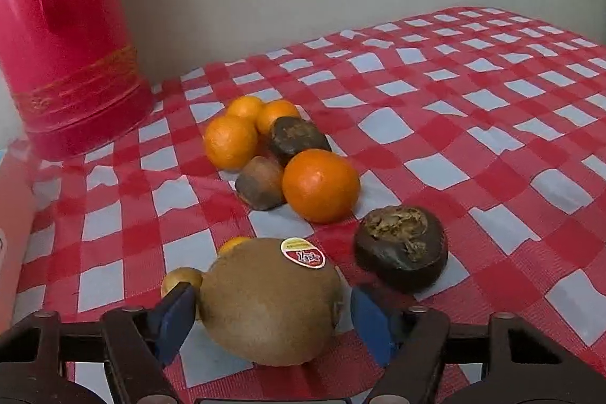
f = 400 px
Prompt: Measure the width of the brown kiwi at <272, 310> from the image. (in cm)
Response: 5.3 centimeters.

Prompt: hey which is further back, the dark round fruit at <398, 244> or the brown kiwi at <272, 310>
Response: The dark round fruit.

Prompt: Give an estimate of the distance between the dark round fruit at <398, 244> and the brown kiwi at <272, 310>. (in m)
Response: 0.064 meters.

